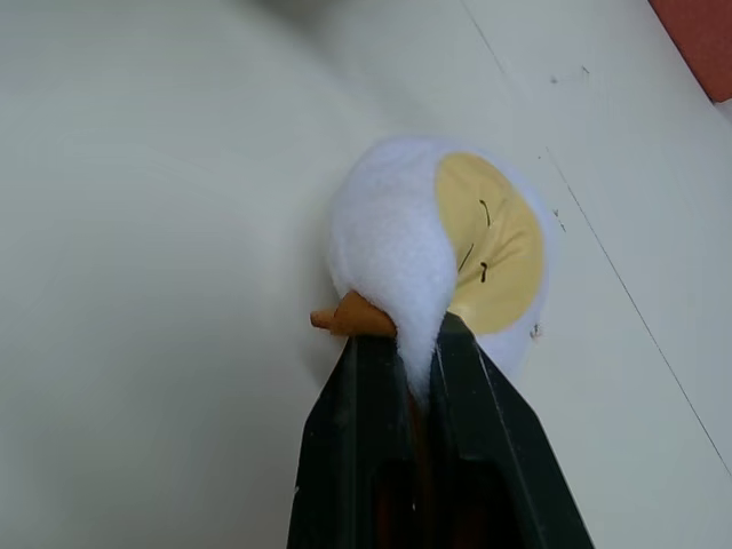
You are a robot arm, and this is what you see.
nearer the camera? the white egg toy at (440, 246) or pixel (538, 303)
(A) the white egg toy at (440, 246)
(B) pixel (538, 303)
(A) the white egg toy at (440, 246)
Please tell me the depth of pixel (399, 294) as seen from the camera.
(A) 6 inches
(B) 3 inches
(B) 3 inches
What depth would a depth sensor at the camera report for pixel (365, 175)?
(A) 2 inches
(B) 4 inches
(B) 4 inches
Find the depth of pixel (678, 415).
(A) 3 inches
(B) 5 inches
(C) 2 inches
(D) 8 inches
(D) 8 inches
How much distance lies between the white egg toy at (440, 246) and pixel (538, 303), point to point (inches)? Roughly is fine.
2 inches
